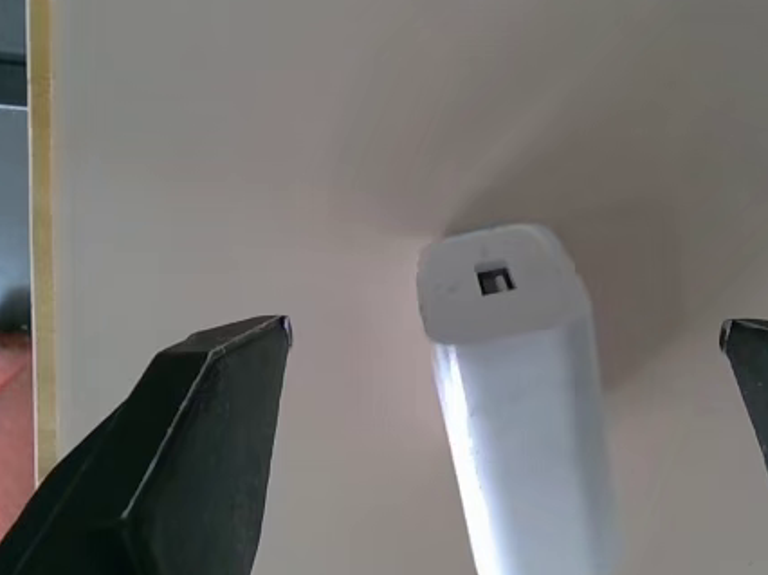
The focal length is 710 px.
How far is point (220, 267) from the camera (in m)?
0.13
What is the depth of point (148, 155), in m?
0.12
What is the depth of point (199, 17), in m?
0.12
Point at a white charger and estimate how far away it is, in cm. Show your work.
Location: (518, 408)
Edge pixels: (446, 426), (601, 393)
Size in pixels = √((601 - 446)² + (426 - 393)²) = 158 px
Real size ≈ 2.4 cm
Depth = focal length · real size / size in pixels = 710 · 2.4 / 158 = 10.8 cm
